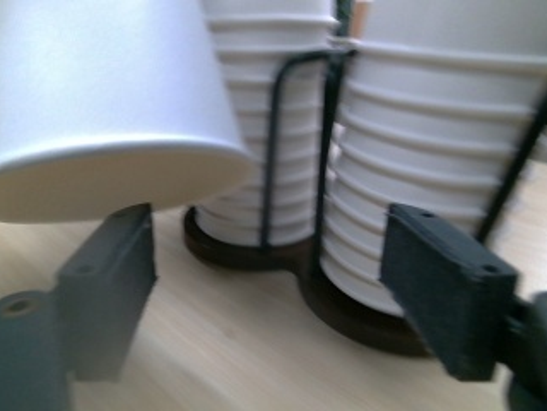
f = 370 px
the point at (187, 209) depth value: 27.5 centimeters
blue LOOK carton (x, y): not in frame
